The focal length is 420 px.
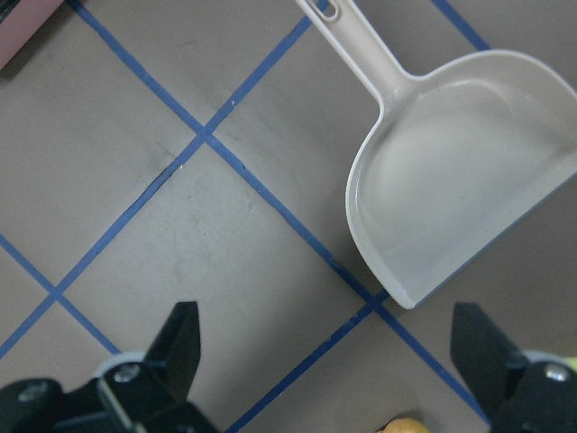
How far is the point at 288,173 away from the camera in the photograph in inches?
16.06

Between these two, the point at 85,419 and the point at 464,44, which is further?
the point at 464,44

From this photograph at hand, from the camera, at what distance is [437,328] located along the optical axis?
412 millimetres

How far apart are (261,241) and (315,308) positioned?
0.287ft

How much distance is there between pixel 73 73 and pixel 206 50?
134 millimetres

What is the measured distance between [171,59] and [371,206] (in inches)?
9.41

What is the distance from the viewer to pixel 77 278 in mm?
425

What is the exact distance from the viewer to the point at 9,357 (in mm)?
434

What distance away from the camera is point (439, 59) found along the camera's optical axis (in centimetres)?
39.3

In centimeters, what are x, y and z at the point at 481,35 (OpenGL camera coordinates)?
(17.8, 16.9, -39.0)

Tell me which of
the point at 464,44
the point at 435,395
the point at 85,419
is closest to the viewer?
the point at 85,419

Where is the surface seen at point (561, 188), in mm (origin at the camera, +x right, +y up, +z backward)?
(254, 25, -393)

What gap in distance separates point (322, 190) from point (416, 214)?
0.094m

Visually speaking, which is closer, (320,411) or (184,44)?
(184,44)

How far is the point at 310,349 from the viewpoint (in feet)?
1.384

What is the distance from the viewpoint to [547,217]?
39.5 cm

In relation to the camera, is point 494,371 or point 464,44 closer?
point 494,371

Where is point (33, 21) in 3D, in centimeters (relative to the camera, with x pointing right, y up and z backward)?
(-24.9, 18.7, -39.9)

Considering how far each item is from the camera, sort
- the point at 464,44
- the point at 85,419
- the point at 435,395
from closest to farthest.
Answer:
the point at 85,419, the point at 464,44, the point at 435,395

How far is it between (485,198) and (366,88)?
0.155m

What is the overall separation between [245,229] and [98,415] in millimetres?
326

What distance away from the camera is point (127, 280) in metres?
0.423

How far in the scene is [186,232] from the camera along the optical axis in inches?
16.37
